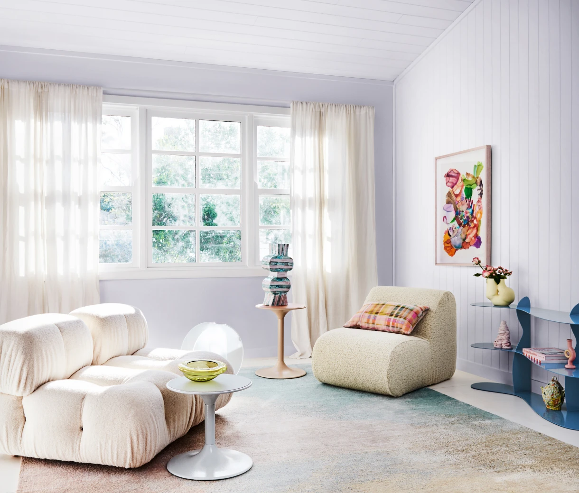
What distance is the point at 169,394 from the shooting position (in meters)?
2.48

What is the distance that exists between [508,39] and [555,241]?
1497 mm

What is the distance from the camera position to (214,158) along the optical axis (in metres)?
4.93

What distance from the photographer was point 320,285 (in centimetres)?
494

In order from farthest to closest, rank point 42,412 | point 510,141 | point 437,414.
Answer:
1. point 510,141
2. point 437,414
3. point 42,412

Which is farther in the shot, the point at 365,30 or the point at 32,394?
the point at 365,30

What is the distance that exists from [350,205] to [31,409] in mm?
3453

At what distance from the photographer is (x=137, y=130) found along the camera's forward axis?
15.4ft

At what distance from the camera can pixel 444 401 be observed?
340 cm

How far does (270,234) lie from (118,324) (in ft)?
7.22

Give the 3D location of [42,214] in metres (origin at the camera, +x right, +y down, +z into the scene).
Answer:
(-2.00, -0.26, 4.31)

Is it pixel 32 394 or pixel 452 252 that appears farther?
pixel 452 252

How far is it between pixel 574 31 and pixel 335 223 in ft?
8.27

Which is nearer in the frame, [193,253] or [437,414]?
[437,414]

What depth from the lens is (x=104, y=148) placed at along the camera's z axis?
4648 millimetres

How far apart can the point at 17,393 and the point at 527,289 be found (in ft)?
10.2

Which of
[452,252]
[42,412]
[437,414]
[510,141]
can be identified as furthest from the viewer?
[452,252]

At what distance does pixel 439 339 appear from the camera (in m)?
3.83

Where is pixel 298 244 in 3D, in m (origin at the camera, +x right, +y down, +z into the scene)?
(0.09, -0.02, 4.95)

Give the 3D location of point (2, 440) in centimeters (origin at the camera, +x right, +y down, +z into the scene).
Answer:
(-128, 87, 237)

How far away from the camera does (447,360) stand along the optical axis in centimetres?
390

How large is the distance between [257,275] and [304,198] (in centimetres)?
85

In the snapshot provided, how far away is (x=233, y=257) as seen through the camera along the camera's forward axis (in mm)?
4969
